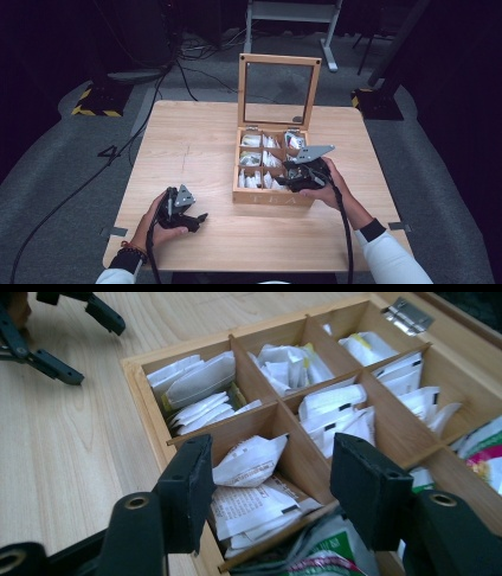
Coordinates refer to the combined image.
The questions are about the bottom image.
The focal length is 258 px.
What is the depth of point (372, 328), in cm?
23.8
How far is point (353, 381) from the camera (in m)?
0.182
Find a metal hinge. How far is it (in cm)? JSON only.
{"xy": [407, 313], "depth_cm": 21.8}
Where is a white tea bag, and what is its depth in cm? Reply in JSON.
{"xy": [251, 461], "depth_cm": 16.1}
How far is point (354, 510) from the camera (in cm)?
8.2
